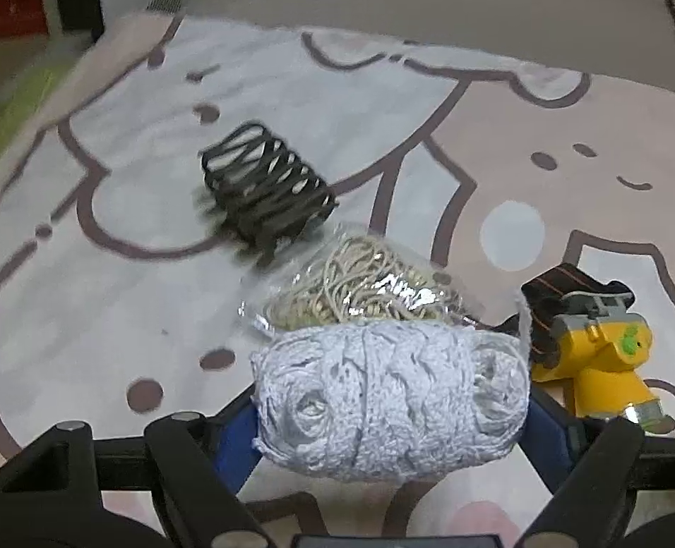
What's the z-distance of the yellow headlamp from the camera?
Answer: 23.9 cm
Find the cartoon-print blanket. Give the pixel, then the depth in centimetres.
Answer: (114,249), 31.7 cm
